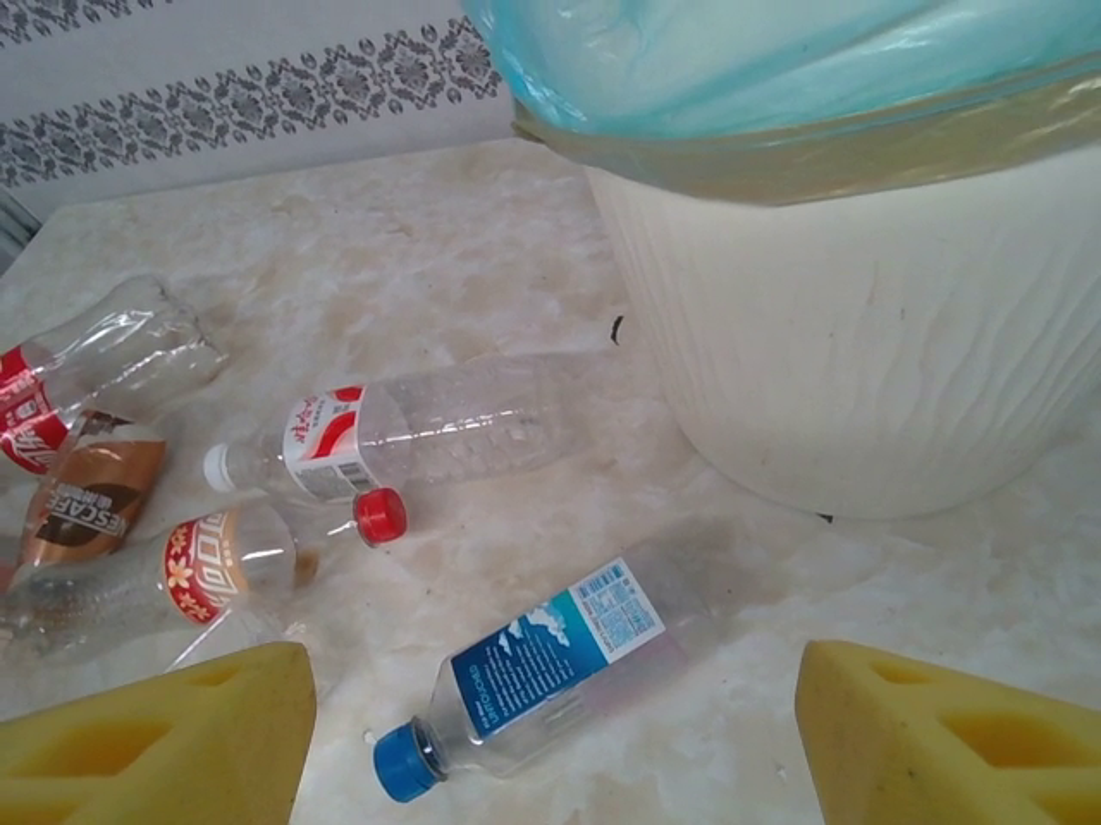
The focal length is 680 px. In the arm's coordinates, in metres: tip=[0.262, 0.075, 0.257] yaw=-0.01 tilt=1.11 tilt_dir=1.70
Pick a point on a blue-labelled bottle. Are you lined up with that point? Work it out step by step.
Blue-labelled bottle: at (551, 645)
Spot straight below the gripper: below the picture
Gap right in the picture ≈ -0.054 m
Gap up in the picture ≈ 0.067 m
Picture right, in the arm's axes = (cos(yaw), sin(yaw)) = (cos(-0.01), sin(-0.01)) = (1.000, -0.010)
Picture up, in the arm's axes = (-sin(yaw), cos(yaw)) = (0.010, 1.000)
Move = gap right × picture right + gap up × picture up = -0.054 × (1.000, -0.010) + 0.067 × (0.010, 1.000) = (-0.053, 0.068) m
Goal = tip + move = (0.262, 0.075) + (-0.053, 0.068) = (0.209, 0.143) m
Distance to move = √((-0.053)² + 0.068²) = 0.086 m
Lined up (within 0.02 m)? 0.086 ≥ 0.02, so no
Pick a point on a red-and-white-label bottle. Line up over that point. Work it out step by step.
Red-and-white-label bottle: at (430, 421)
Spot straight below the gripper: below the picture
Gap right in the picture ≈ -0.131 m
Gap up in the picture ≈ 0.212 m
Picture right, in the arm's axes = (cos(yaw), sin(yaw)) = (cos(-0.01), sin(-0.01)) = (1.000, -0.010)
Picture up, in the arm's axes = (-sin(yaw), cos(yaw)) = (0.010, 1.000)
Move = gap right × picture right + gap up × picture up = -0.131 × (1.000, -0.010) + 0.212 × (0.010, 1.000) = (-0.129, 0.213) m
Goal = tip + move = (0.262, 0.075) + (-0.129, 0.213) = (0.133, 0.288) m
Distance to move = √((-0.129)² + 0.213²) = 0.249 m
Lined up already (within 0.02 m)? 0.249 ≥ 0.02, so no
